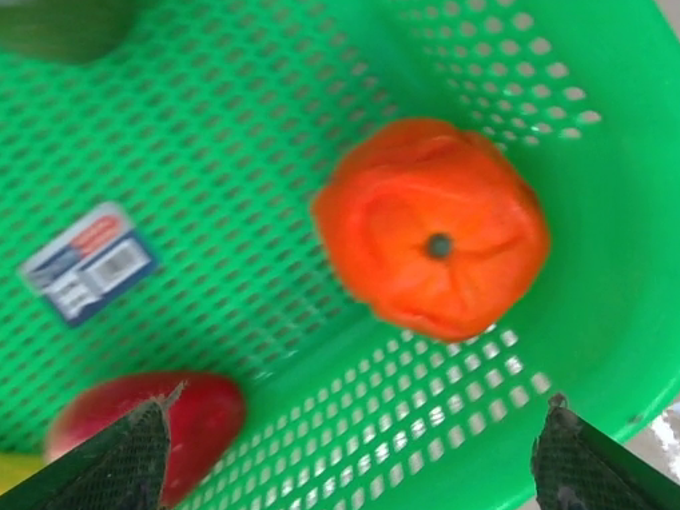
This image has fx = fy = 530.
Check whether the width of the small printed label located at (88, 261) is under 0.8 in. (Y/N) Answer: N
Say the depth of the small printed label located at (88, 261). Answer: 22.3 cm
